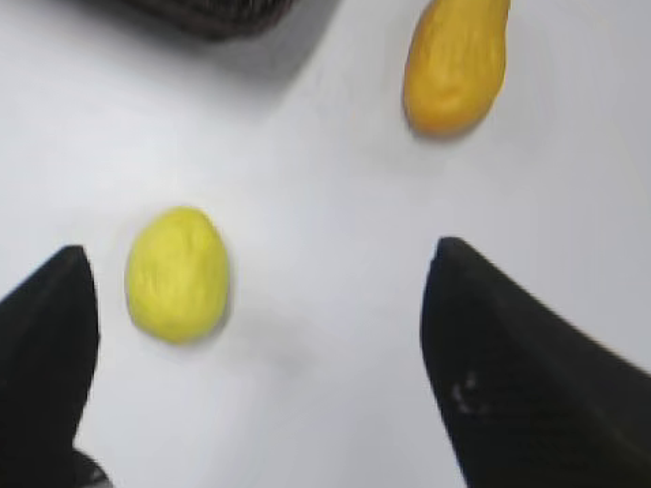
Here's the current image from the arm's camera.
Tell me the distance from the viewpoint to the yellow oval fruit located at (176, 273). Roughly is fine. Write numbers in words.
Thirty-eight centimetres.
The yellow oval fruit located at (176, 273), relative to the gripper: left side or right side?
Left.
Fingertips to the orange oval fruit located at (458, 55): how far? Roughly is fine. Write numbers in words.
Thirty-four centimetres.
